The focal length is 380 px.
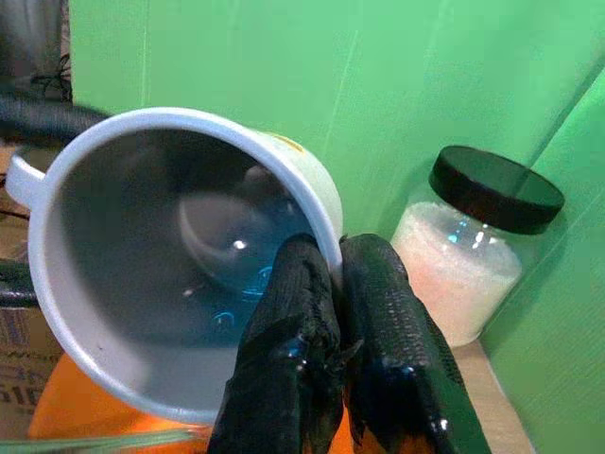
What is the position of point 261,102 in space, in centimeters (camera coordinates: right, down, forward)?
(-3.8, -11.1, 35.6)

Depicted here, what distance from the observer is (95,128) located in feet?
0.256

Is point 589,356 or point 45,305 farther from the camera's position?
point 589,356

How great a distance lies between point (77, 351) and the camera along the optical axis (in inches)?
3.76

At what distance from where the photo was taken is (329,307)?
0.223 ft

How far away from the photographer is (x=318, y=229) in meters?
0.080

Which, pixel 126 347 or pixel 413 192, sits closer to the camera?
pixel 126 347

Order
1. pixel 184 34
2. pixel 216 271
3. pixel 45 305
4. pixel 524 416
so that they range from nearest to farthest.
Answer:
pixel 45 305 → pixel 216 271 → pixel 524 416 → pixel 184 34

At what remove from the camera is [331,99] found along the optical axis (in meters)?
0.345

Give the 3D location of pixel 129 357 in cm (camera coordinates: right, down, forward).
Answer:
(-4.9, 3.9, 10.9)

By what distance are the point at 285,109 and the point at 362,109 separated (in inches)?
2.80

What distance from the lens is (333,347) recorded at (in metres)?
0.063

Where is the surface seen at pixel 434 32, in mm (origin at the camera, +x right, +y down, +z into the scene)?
(107, -154, 310)

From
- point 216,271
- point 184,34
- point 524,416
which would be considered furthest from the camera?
point 184,34

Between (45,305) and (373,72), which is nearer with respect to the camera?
(45,305)

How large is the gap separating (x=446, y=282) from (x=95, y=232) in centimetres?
25.7

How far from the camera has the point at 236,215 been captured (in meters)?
0.151

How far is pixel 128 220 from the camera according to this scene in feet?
0.414

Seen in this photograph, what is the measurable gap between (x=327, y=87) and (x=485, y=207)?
0.171m

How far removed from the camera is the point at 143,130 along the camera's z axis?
8.1 centimetres

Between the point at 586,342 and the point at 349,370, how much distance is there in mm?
269

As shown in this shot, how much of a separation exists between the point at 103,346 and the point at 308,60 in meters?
0.295

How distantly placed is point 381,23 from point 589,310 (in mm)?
264
